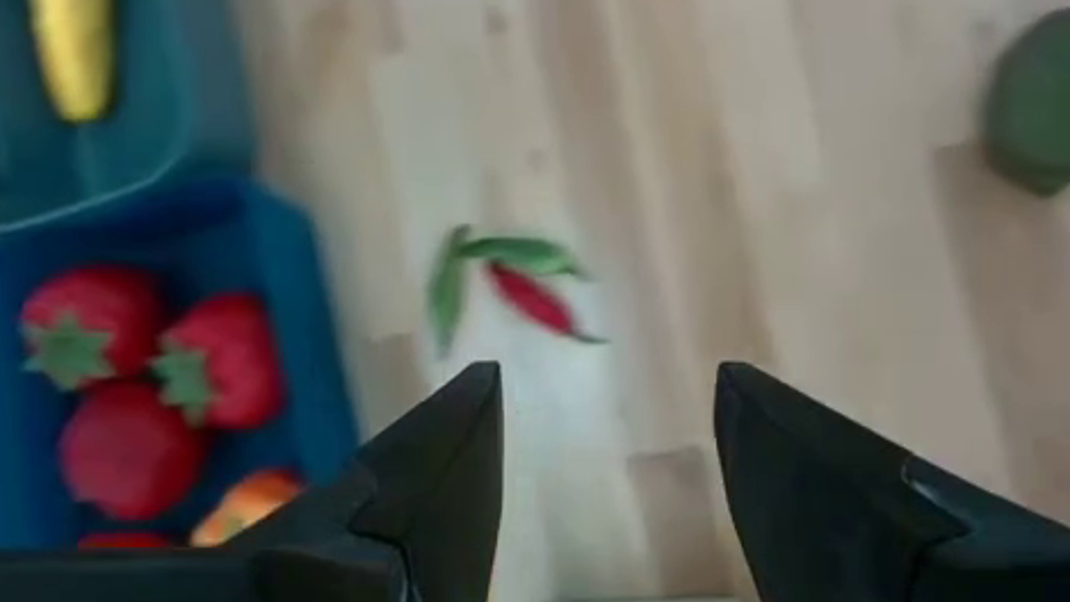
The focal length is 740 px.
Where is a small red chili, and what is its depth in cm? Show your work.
Position in the image: (525, 295)
Endpoints: (487, 265), (591, 343)
Size in the image = sqrt((591 - 487)**2 + (343 - 265)**2) = 130 px
True size ~ 6.6 cm
Depth = focal length * true size / size in the image = 740 * 6.6 / 130 = 37.6 cm
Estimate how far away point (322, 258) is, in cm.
40.5
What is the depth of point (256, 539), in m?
0.059
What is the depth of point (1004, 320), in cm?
33.3
